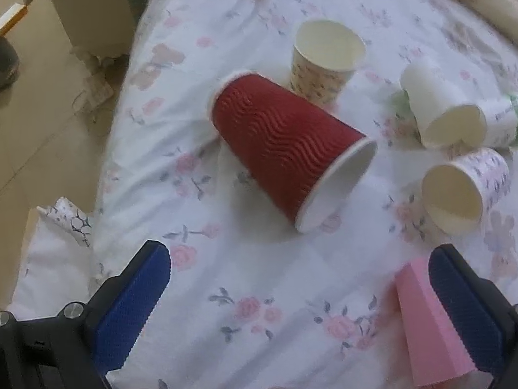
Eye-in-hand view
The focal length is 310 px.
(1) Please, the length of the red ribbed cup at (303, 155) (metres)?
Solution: 0.137
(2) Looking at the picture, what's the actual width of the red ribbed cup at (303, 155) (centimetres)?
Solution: 6.9
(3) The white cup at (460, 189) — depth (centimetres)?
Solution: 23.1
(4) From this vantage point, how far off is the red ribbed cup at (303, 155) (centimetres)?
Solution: 19.5
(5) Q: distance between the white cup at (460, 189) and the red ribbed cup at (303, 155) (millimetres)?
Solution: 141
